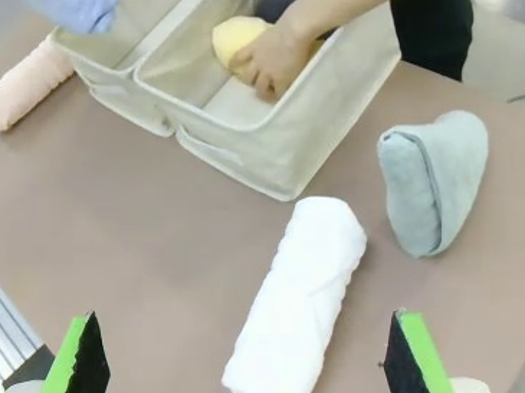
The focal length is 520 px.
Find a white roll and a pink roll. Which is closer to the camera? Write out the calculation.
White roll: at (274, 367), depth ≈ 46.3 cm
Pink roll: at (35, 78), depth ≈ 87.1 cm
Depths: 46.3 < 87.1
Answer: white roll
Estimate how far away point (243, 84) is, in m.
0.75
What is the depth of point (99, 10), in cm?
59.8
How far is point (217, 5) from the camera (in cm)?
68.9
